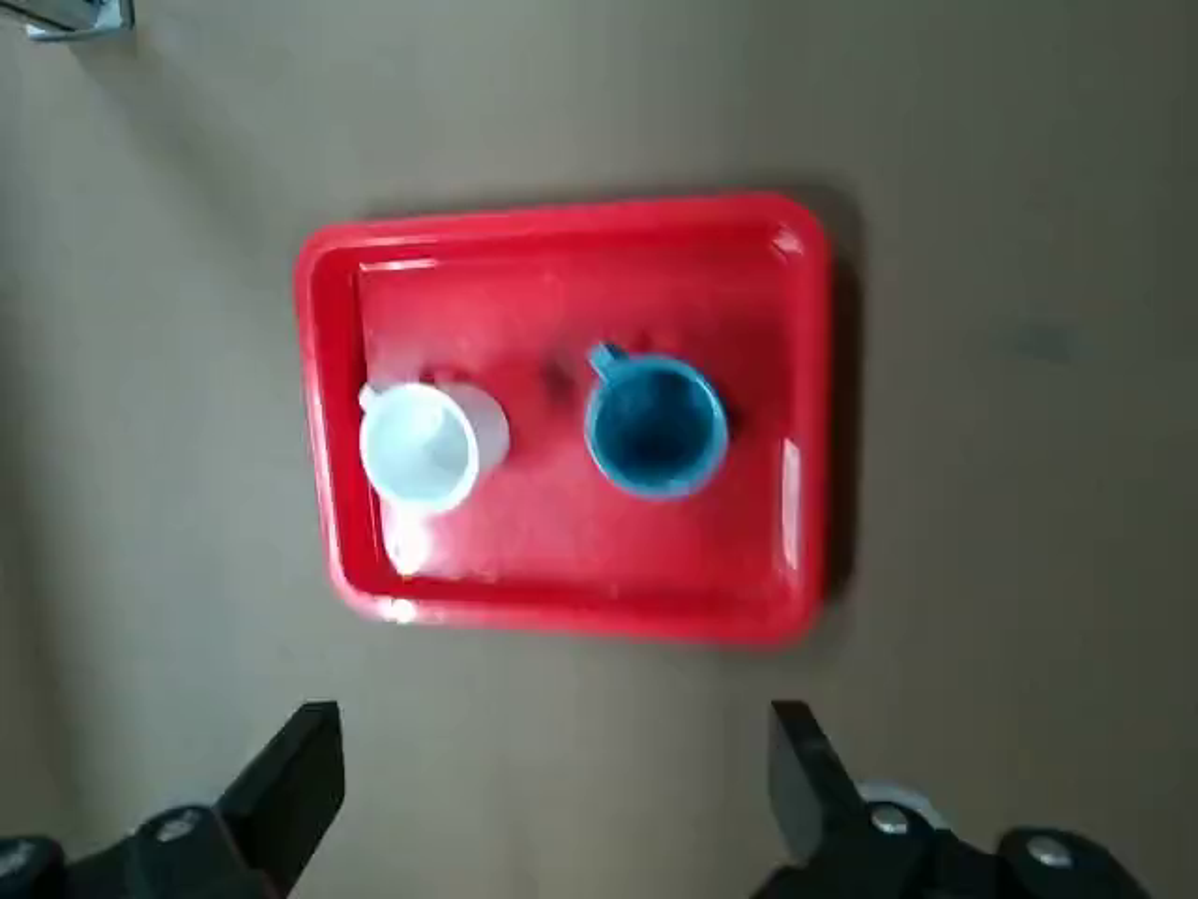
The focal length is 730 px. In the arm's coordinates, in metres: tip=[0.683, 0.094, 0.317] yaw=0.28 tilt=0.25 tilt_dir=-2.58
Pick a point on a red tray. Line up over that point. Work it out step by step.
Red tray: pixel (807, 433)
Going straight down, the gripper lands at: (696, 471)
Gap right in the image ≈ 0.059 m
Gap up in the image ≈ 0.016 m
Image right, in the arm's axes = (cos(yaw), sin(yaw)) = (cos(0.28), sin(0.28)) = (0.961, 0.276)
Image up, in the arm's axes = (-sin(yaw), cos(yaw)) = (-0.276, 0.961)
Move = gap right × image right + gap up × image up = 0.059 × (0.961, 0.276) + 0.016 × (-0.276, 0.961) = (0.052, 0.032) m
Goal = tip + move = (0.683, 0.094) + (0.052, 0.032) = (0.735, 0.126) m
Length of the move = √(0.052² + 0.032²) = 0.061 m
Lined up already (within 0.02 m)? 0.061 ≥ 0.02, so no
